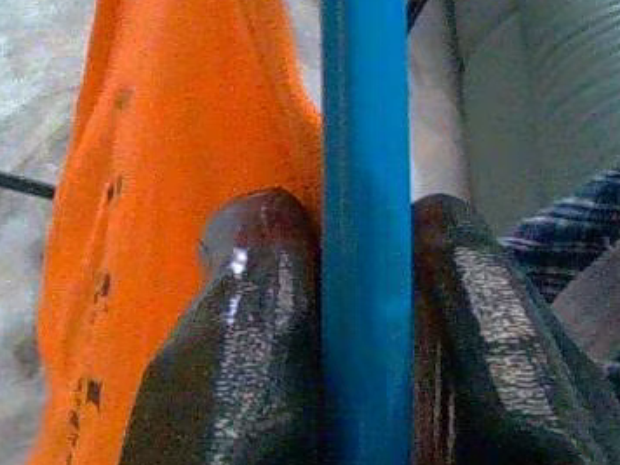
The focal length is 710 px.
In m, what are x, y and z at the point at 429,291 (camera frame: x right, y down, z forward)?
(0.012, 0.006, 0.074)

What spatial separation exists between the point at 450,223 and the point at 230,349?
0.03 metres

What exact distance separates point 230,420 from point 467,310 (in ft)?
0.08

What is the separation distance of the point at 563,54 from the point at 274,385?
905 millimetres

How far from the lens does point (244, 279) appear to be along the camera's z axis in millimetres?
72

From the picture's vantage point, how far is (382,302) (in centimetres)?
7.2

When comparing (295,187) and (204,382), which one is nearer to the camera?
(204,382)

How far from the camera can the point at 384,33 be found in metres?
0.08

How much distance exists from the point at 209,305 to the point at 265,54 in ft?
0.15

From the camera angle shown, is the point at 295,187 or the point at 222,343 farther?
the point at 295,187

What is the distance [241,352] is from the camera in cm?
6.6

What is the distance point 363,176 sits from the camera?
0.07m

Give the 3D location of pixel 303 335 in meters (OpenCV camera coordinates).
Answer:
(-0.001, 0.010, 0.071)

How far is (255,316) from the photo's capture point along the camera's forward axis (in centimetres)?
6.9

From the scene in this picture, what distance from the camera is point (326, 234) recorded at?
7.5cm

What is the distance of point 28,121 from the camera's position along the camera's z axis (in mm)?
1096

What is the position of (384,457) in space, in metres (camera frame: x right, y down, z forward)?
(0.007, 0.022, 0.070)

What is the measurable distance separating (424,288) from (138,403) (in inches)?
1.21

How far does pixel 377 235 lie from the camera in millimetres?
72

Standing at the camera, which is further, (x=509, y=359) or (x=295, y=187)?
(x=295, y=187)

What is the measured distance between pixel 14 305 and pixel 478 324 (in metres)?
0.83
